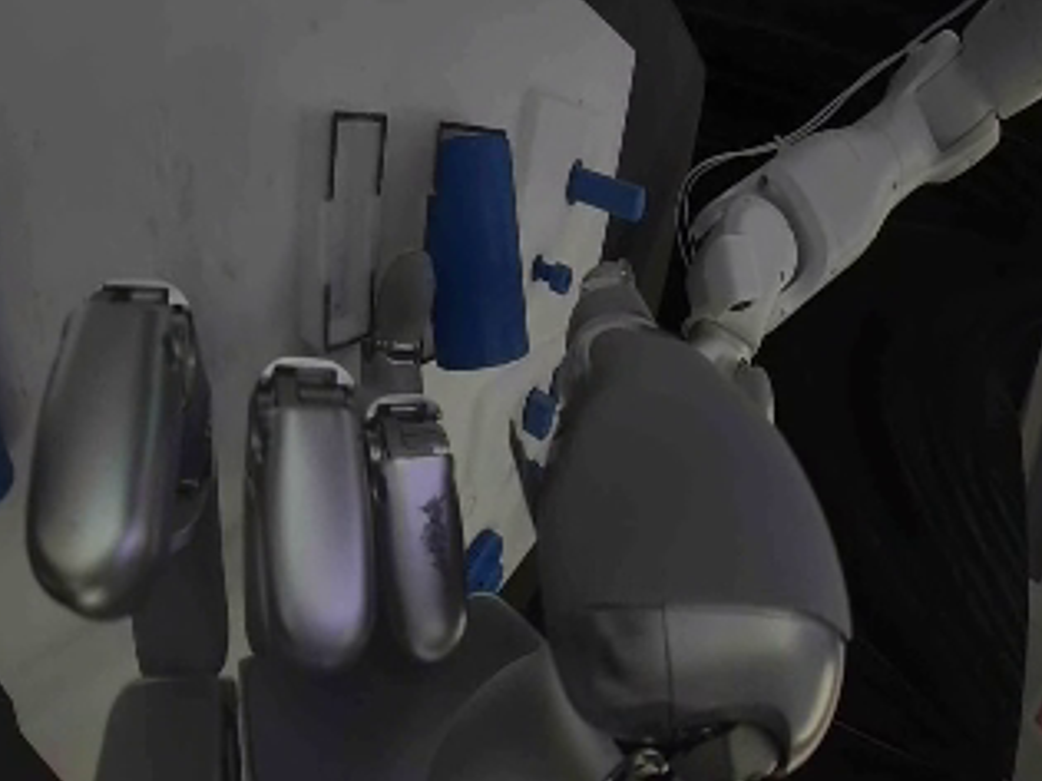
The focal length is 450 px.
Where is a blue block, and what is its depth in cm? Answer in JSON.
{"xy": [477, 236], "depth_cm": 14.1}
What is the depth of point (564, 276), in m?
0.226
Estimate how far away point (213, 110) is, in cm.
9.2
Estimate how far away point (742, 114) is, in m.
1.095
